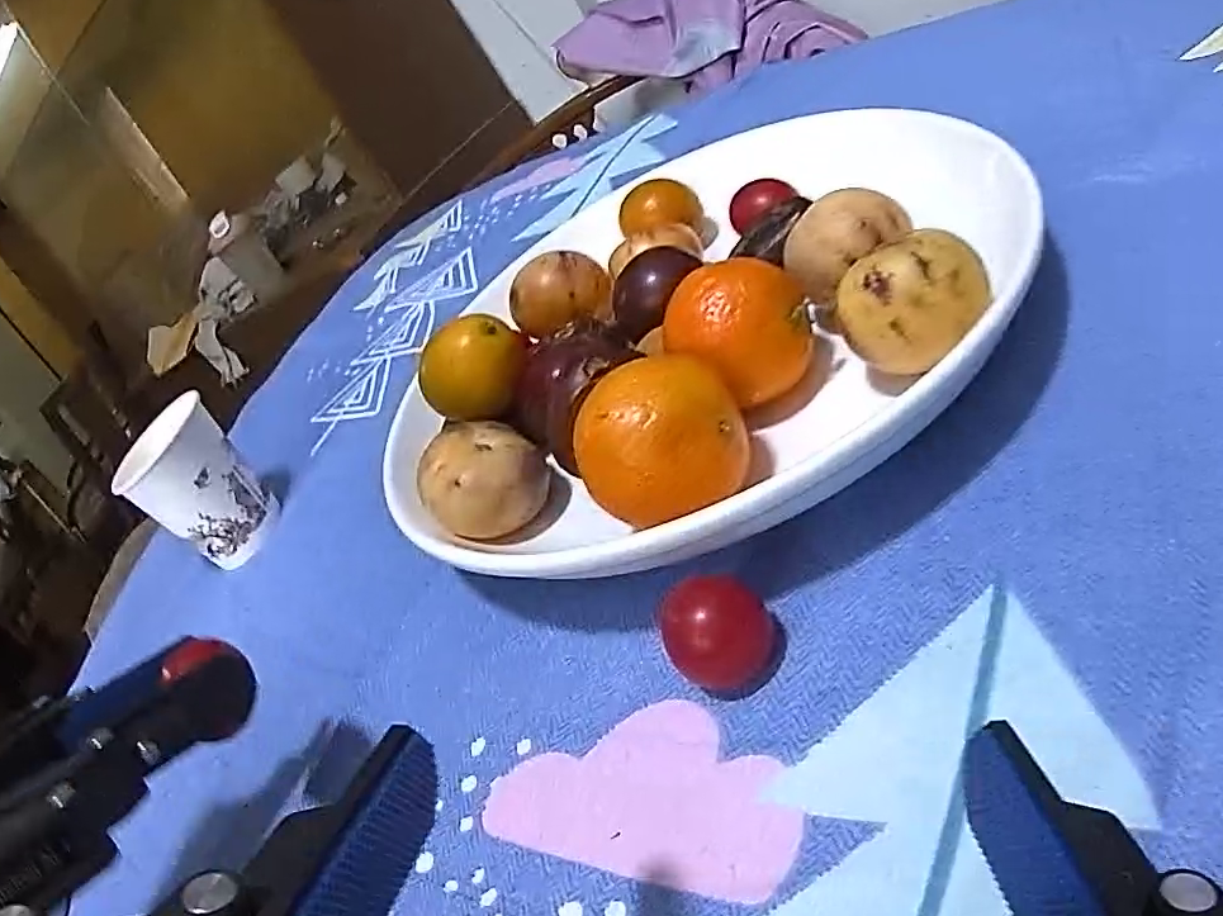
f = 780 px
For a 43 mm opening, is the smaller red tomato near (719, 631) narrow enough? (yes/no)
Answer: yes
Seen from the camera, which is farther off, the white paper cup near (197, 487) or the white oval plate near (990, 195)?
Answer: That would be the white paper cup.
